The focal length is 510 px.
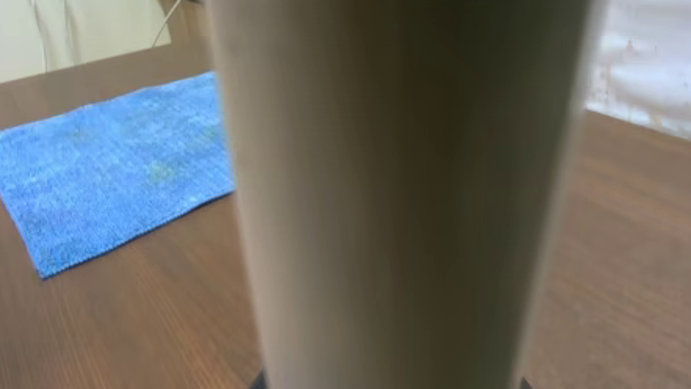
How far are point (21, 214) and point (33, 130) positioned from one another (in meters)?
0.176

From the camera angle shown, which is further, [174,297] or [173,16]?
[173,16]

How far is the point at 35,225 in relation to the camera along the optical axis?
417 mm

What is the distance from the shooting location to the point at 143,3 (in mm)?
1444

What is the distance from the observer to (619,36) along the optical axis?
455mm

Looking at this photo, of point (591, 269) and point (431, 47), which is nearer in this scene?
point (431, 47)

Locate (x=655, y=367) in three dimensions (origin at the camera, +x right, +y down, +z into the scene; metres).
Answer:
(0.159, 0.088, 0.253)

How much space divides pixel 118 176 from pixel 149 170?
0.088 feet

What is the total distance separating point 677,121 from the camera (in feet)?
1.441

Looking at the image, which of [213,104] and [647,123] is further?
[213,104]

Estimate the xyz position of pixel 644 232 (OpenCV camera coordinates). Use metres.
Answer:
(0.207, 0.027, 0.339)

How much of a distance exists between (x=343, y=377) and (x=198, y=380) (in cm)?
24.5

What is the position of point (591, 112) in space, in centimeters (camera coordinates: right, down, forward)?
(25.0, -8.3, 49.8)

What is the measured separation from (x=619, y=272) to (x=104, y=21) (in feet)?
4.758

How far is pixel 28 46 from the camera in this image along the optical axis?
1311mm

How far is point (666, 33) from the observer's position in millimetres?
420

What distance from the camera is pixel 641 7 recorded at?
0.430m

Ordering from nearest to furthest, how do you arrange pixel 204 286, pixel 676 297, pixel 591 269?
pixel 676 297, pixel 591 269, pixel 204 286

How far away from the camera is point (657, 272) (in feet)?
1.008

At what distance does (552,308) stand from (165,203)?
300 mm

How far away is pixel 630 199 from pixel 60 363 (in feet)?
1.280

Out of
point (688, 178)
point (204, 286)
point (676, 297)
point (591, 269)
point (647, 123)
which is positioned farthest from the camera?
point (647, 123)

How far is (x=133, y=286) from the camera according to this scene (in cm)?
34.6
